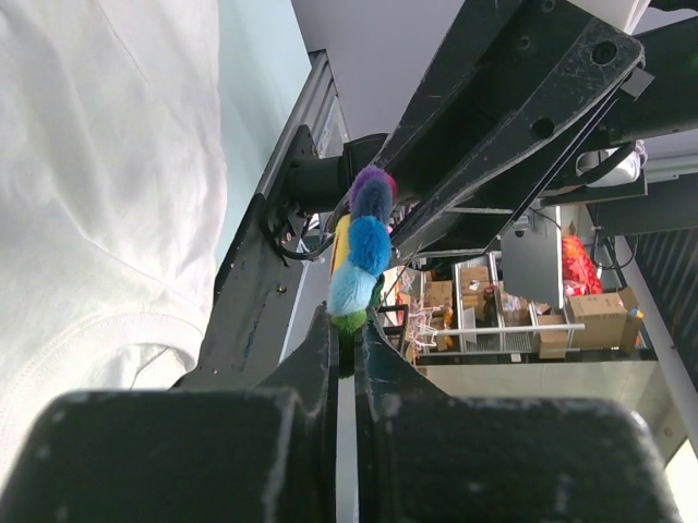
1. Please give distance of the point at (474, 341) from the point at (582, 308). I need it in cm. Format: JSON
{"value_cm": 112.0}
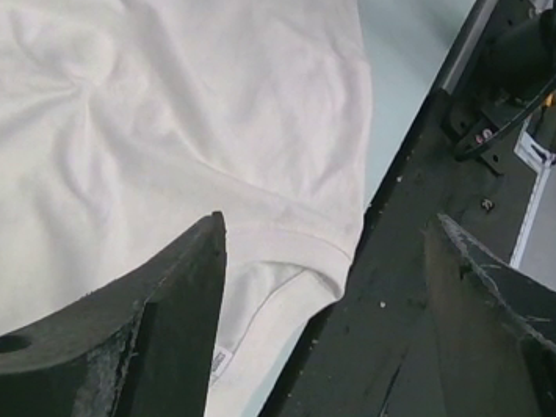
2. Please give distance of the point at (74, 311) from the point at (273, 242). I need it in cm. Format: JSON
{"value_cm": 27.1}
